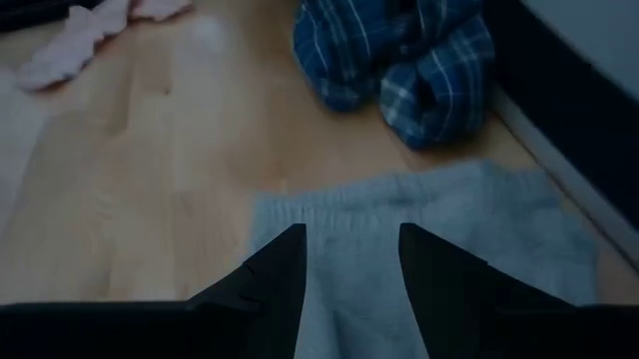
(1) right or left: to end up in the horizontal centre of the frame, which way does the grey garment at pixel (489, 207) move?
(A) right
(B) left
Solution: (B) left
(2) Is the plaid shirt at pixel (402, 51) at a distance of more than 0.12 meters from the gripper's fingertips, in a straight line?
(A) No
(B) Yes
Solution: (B) Yes
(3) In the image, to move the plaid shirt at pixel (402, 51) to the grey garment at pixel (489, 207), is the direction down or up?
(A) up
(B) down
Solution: (B) down
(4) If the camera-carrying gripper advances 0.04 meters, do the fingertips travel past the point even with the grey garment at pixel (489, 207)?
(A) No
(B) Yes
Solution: (A) No
